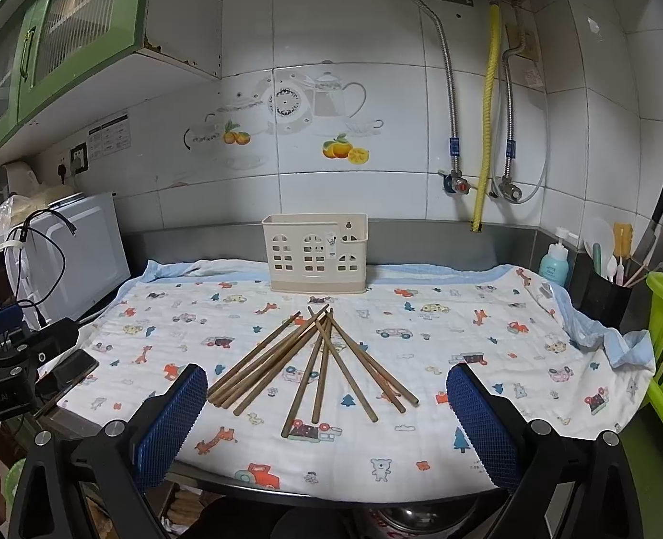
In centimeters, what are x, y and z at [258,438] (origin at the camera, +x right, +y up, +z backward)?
(-7.8, -18.1, -27.2)

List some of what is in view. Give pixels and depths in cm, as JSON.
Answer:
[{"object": "white cloth", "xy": [444, 341], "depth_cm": 41.9}, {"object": "holder", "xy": [316, 252], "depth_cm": 54.4}]

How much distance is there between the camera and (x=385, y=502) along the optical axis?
203 mm

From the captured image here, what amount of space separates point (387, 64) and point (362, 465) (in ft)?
2.30

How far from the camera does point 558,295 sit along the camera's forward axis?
46.2 cm

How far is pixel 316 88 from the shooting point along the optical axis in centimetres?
55.1

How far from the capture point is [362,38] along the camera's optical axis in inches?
19.55

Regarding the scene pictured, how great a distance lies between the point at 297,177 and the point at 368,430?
1.731ft

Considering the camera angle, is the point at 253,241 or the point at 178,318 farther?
the point at 253,241

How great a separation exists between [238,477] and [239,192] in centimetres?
58.8

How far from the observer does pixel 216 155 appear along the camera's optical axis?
2.024 feet

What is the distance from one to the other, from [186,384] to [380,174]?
2.004 ft

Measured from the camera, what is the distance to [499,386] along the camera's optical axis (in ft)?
1.05

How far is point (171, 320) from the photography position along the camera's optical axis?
1.607 ft

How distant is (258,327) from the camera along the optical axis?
47.3cm

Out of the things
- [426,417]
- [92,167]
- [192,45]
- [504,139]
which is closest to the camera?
[426,417]

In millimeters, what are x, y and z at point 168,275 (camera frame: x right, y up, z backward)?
(-413, -10, -670)

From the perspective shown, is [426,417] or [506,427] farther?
[426,417]
